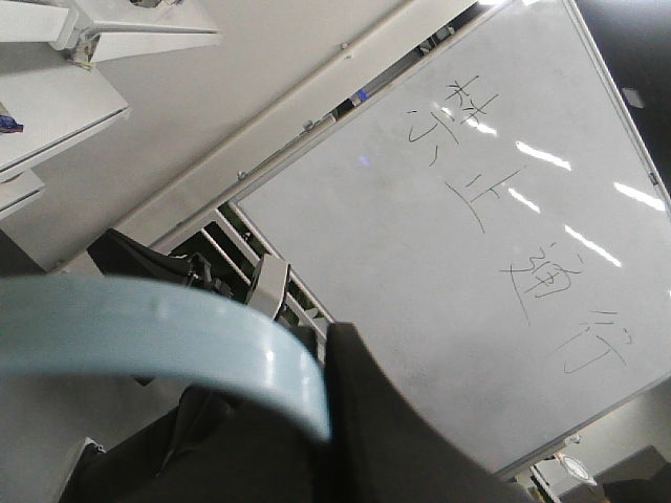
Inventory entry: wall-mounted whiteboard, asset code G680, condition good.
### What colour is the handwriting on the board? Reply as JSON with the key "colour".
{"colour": "black"}

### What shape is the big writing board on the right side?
A flat rectangle

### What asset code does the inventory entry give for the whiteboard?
The asset code given for the whiteboard is G680.

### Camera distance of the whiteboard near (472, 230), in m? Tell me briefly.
1.27 metres.

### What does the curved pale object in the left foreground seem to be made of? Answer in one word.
Plastic

